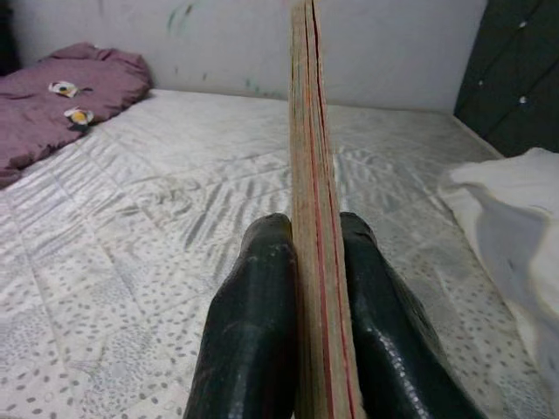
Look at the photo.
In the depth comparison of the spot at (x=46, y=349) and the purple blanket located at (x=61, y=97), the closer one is the spot at (x=46, y=349).
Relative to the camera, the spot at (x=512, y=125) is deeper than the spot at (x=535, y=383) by 597mm.
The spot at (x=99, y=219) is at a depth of 656mm.
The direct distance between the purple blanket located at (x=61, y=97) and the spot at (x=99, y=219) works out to 789mm.
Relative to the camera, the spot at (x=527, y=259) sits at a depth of 480mm.
